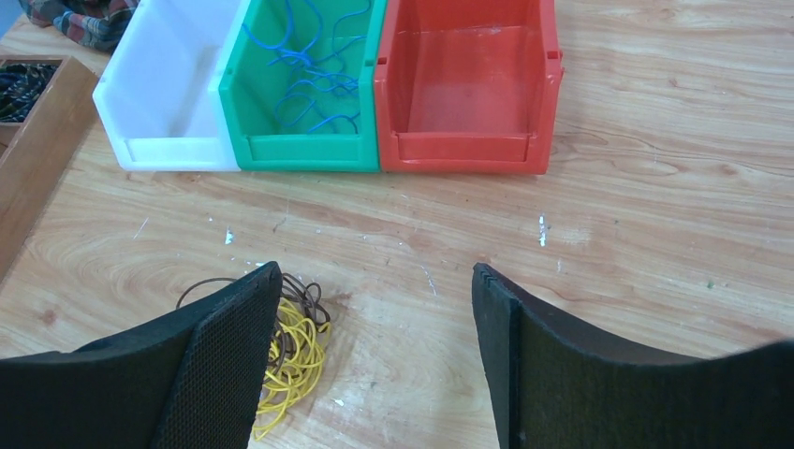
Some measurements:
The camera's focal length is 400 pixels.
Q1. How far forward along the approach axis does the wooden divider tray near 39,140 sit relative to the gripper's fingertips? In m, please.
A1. 0.232m.

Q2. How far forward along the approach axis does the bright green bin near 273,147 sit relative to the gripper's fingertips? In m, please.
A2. 0.169m.

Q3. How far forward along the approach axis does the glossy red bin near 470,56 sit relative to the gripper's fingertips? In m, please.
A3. 0.271m.

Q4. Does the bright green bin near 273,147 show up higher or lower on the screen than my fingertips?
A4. Higher.

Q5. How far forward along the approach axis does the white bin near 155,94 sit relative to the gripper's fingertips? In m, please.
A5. 0.257m.

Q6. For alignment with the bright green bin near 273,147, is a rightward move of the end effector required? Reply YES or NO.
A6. NO.

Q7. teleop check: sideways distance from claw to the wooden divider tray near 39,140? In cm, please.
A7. Left by 34.3cm.

